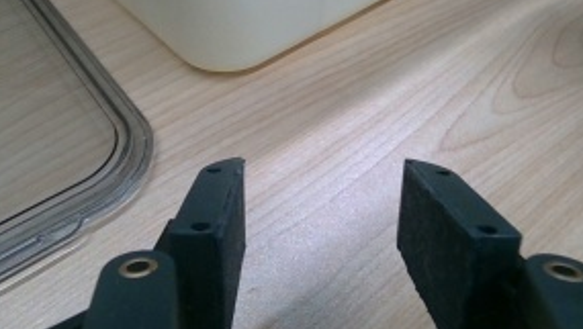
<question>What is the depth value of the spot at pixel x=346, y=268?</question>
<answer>132 mm</answer>
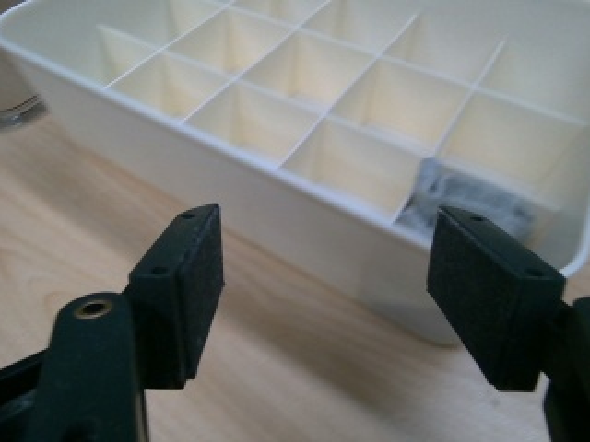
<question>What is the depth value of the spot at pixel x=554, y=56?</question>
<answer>238 mm</answer>
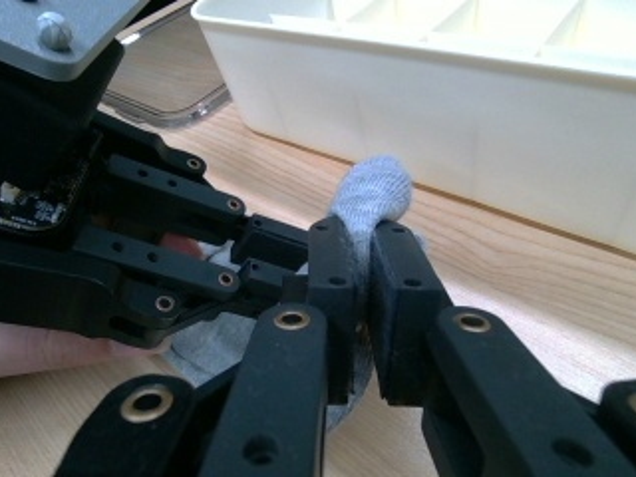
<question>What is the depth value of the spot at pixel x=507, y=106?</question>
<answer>153 mm</answer>
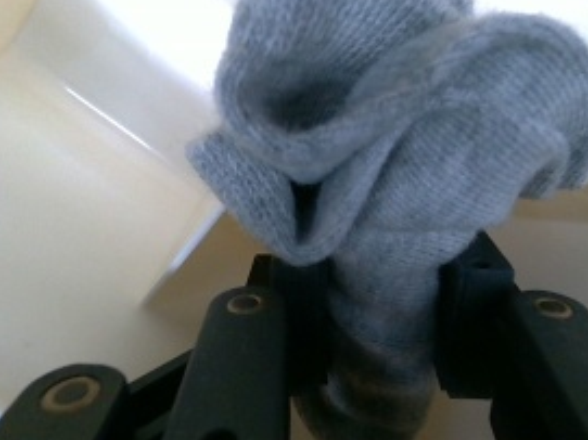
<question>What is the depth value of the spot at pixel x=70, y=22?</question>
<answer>111 mm</answer>
